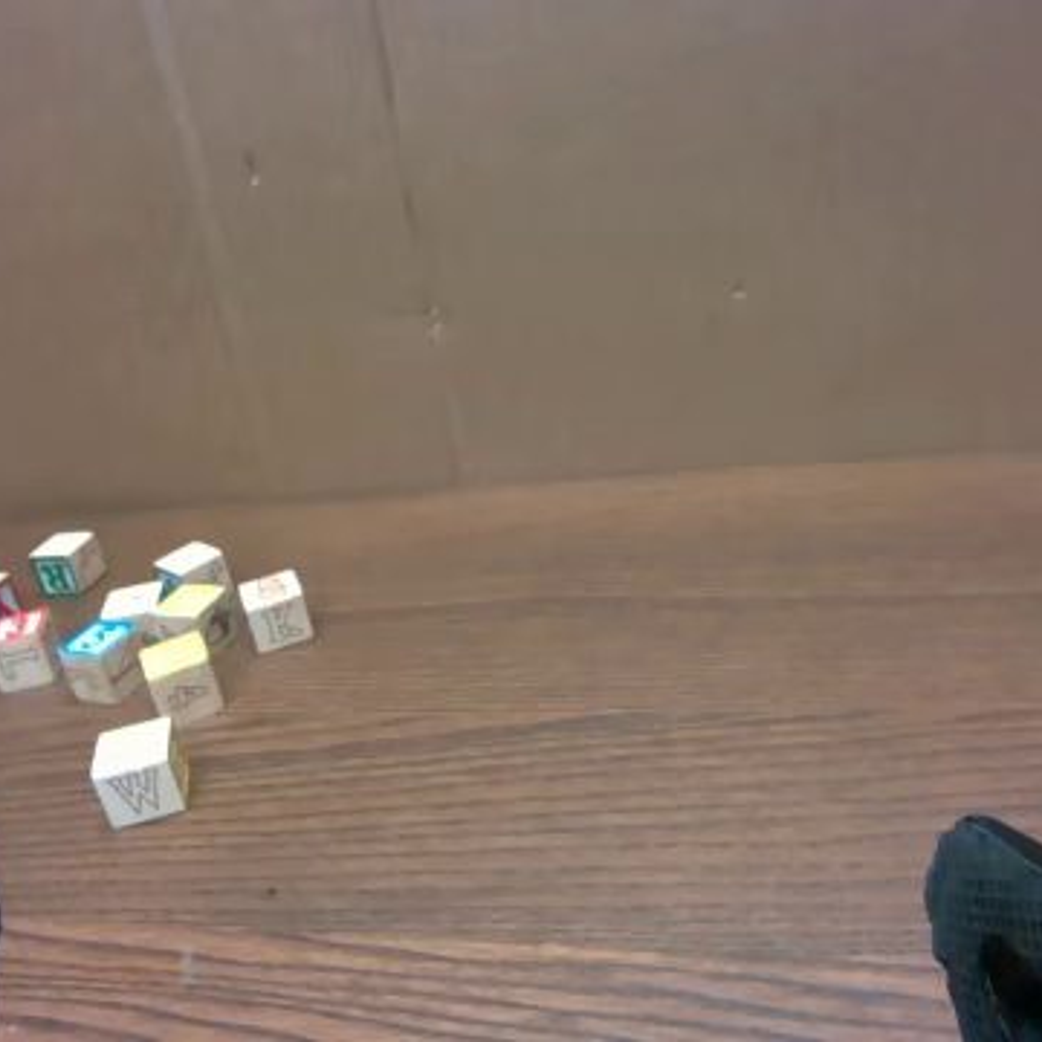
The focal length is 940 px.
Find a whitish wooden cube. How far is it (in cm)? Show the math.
Pixel: (140, 771)
Edges: (127, 726), (152, 818)
Apparent span = √((152 − 127)² + (818 − 726)²) = 95 px
True span ≈ 4.0 cm
Depth = focal length × true span ÷ apparent span = 940 × 4.0 ÷ 95 = 39.6 cm
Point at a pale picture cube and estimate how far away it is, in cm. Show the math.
Pixel: (270, 594)
Edges: (266, 576), (286, 645)
Apparent span = √((286 − 266)² + (645 − 576)²) = 72 px
True span ≈ 3.8 cm
Depth = focal length × true span ÷ apparent span = 940 × 3.8 ÷ 72 = 49.6 cm
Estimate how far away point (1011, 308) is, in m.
0.544
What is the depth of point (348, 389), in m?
0.649
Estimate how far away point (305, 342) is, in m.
0.641
